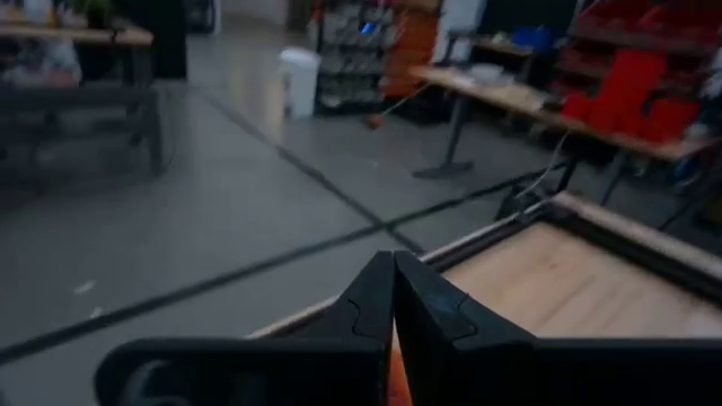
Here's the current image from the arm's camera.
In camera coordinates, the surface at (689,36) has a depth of 3.26 metres.
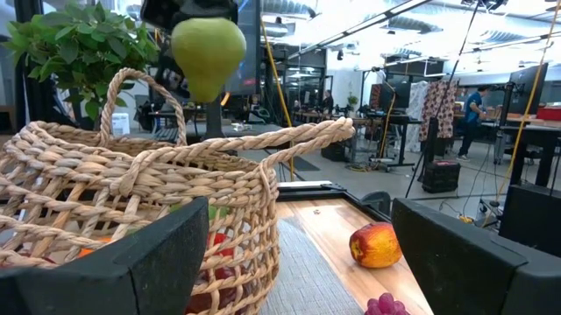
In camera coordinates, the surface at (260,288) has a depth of 0.25 metres.
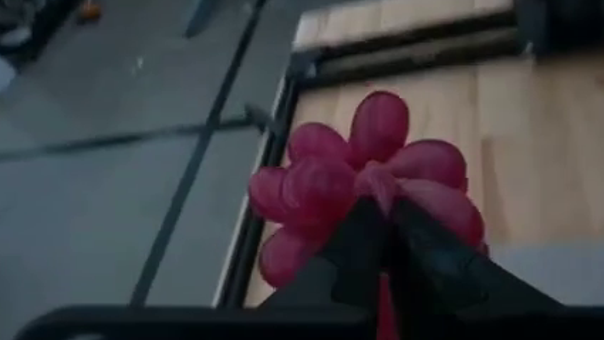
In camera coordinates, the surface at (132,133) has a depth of 2.58 metres.
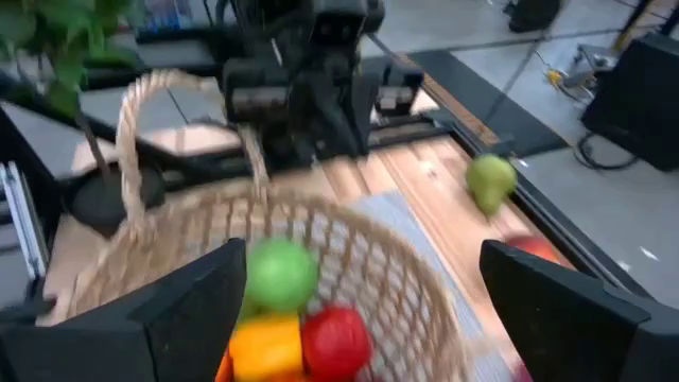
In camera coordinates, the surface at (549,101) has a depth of 2.61 metres.
